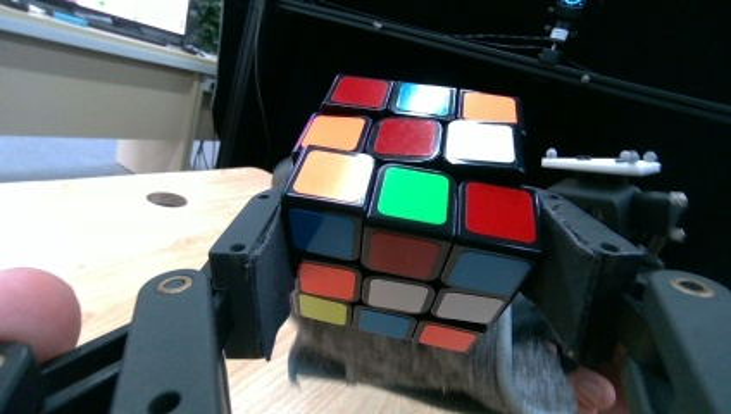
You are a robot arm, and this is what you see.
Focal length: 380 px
Input: What width must the gripper clear to close on the colour-tiled puzzle cube located at column 409, row 206?
Output: 6.0 cm
Input: I need the length of the colour-tiled puzzle cube located at column 409, row 206.
Output: 8.5 cm
Input: How far does the colour-tiled puzzle cube located at column 409, row 206 lie from the point of view of this shot?
Output: 8.6 cm
